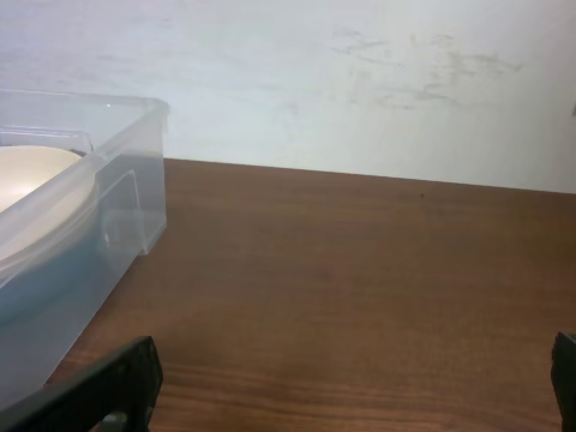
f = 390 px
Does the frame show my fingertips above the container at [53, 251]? No.
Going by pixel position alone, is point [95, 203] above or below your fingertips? In the frame, point [95, 203] is above the fingertips.
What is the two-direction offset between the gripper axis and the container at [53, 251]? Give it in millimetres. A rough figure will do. It's 195 millimetres to the left and 57 millimetres down.
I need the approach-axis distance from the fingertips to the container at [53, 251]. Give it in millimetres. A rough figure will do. Roughly 149 millimetres.
